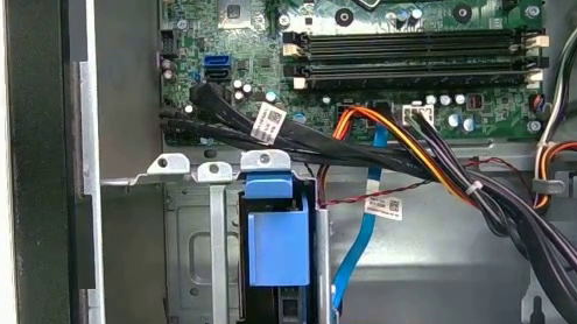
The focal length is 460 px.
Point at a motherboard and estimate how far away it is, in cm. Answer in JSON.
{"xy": [317, 7], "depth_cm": 29.9}
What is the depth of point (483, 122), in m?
0.29
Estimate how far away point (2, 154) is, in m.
0.33
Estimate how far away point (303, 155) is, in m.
0.24
